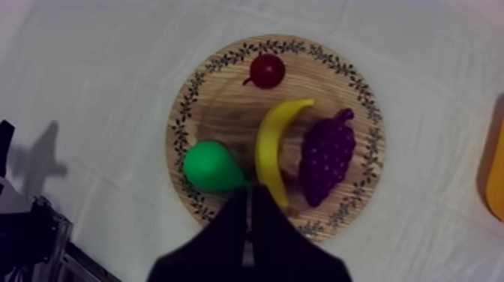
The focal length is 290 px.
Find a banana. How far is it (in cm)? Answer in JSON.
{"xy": [274, 150], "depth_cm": 36.4}
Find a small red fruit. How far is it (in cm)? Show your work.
Position in the image: (266, 70)
Opposite edges: (249, 67), (284, 76)
Size in pixels = sqrt((284 - 249)^2 + (76 - 67)^2) = 36 px
Real size: about 4.8 cm
Depth = focal length * real size / size in pixels = 290 * 4.8 / 36 = 38.7 cm
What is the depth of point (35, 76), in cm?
45.0
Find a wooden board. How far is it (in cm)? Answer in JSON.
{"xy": [217, 112], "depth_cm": 40.8}
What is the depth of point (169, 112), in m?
0.42
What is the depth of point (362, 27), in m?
0.41
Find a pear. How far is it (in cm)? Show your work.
Position in the image: (210, 166)
Opposite edges: (196, 143), (224, 191)
Size in pixels = sqrt((224 - 196)^2 + (191 - 143)^2) = 56 px
Real size: about 7.0 cm
Depth = focal length * real size / size in pixels = 290 * 7.0 / 56 = 36.2 cm
